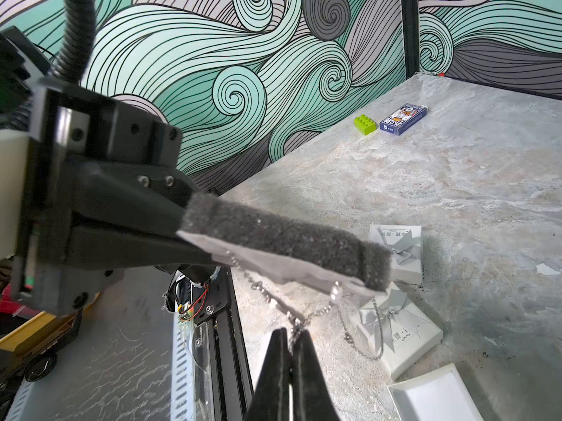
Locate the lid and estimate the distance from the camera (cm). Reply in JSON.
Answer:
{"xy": [397, 328], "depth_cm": 30.2}

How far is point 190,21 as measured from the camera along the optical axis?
52.7 cm

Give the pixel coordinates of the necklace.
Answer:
(297, 319)

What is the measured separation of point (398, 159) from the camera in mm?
515

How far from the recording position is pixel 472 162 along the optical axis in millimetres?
432

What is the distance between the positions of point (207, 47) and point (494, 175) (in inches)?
25.28

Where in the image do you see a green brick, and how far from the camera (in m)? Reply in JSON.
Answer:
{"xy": [365, 124], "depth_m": 0.616}

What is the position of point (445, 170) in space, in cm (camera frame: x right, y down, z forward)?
(31.6, -7.2, 44.4)

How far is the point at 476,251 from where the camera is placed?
1.087 feet

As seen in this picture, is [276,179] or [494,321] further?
[276,179]

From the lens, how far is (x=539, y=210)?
33.2cm

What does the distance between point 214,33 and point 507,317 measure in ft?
2.343

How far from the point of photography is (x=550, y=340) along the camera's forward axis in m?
0.245

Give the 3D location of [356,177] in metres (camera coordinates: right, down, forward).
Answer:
(0.172, -0.070, 0.528)

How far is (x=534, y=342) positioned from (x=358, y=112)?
0.617 m

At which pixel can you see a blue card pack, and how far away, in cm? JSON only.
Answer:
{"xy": [402, 118], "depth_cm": 57.5}

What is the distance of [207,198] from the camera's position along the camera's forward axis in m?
0.084

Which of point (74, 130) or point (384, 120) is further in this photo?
point (384, 120)

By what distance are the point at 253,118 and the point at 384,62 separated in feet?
1.470

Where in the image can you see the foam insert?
[284,237]

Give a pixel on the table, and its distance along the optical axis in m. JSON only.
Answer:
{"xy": [492, 189], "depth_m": 0.381}

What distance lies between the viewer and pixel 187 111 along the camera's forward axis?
61.3 cm

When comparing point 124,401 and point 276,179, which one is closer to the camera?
point 124,401
